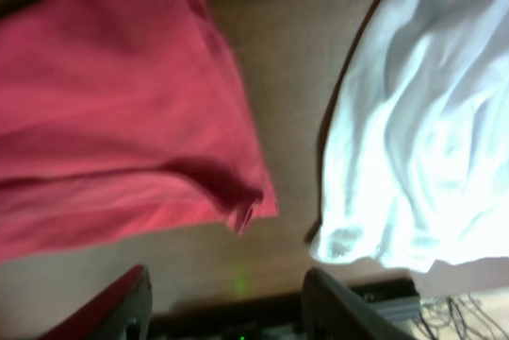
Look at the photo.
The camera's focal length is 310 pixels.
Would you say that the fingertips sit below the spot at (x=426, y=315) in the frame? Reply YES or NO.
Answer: NO
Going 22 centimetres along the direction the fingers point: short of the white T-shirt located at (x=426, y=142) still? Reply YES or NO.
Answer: NO
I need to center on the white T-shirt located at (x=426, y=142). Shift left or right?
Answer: right
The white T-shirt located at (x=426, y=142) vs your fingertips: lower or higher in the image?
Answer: higher
